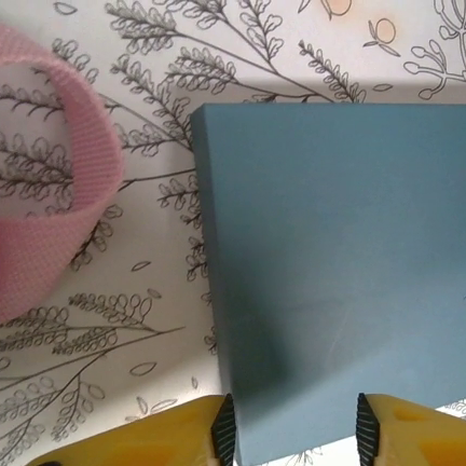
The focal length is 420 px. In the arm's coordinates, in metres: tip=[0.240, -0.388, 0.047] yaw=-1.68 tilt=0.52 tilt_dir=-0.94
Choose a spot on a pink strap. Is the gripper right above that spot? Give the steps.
Pink strap: pixel (16, 248)
Going straight down, the gripper lands at: (275, 389)
Offset right in the image ≈ -0.055 m
Offset up in the image ≈ 0.038 m
Image right, in the arm's axes = (cos(yaw), sin(yaw)) = (cos(-1.68), sin(-1.68)) = (-0.109, -0.994)
Image up, in the arm's axes = (-sin(yaw), cos(yaw)) = (0.994, -0.109)
Move = offset right × image right + offset up × image up = -0.055 × (-0.109, -0.994) + 0.038 × (0.994, -0.109) = (0.044, 0.051) m
New position = tip + move = (0.240, -0.388) + (0.044, 0.051) = (0.284, -0.337) m
Distance to move = √(0.044² + 0.051²) = 0.067 m
Lined up (within 0.02 m)? 0.067 ≥ 0.02, so no
